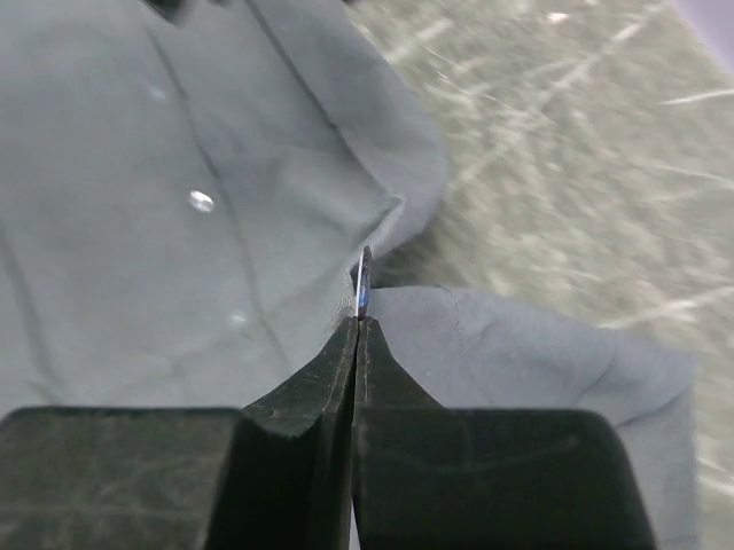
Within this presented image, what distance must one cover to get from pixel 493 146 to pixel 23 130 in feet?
1.10

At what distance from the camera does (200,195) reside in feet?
1.00

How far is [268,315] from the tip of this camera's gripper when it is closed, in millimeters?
159

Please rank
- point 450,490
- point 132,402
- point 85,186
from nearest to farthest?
point 450,490 < point 132,402 < point 85,186

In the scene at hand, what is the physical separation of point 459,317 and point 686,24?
30.8 centimetres

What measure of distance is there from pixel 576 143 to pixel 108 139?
0.34 m

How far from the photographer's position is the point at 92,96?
1.052 feet

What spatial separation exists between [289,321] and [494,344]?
137 mm

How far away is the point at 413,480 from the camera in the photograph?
30mm

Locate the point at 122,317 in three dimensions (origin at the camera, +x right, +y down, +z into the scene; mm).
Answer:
(-165, 30, 293)

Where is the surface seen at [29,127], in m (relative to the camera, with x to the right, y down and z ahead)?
(-0.243, -0.102, 0.313)

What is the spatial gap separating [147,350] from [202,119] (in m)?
0.16

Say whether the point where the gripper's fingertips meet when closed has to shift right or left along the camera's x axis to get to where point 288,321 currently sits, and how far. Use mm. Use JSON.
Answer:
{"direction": "left", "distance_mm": 52}

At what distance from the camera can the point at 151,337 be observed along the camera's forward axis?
29.0 cm

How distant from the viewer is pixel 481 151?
1.086ft

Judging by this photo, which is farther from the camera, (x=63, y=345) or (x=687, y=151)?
(x=687, y=151)

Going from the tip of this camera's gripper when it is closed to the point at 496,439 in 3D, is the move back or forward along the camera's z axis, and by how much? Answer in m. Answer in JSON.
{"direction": "back", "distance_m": 0.117}

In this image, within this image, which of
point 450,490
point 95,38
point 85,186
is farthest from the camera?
point 95,38

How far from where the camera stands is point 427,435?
0.03 meters

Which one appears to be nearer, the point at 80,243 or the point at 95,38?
the point at 80,243

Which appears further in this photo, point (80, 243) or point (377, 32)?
point (377, 32)

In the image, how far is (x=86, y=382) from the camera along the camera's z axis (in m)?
0.28

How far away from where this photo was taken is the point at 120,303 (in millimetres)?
295

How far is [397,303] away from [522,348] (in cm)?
8.9

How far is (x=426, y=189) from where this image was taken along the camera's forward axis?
0.32 meters

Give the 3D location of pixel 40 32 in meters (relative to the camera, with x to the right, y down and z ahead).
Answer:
(-0.249, -0.178, 0.332)

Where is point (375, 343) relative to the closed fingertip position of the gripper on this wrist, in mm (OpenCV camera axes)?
(5, 0, -30)
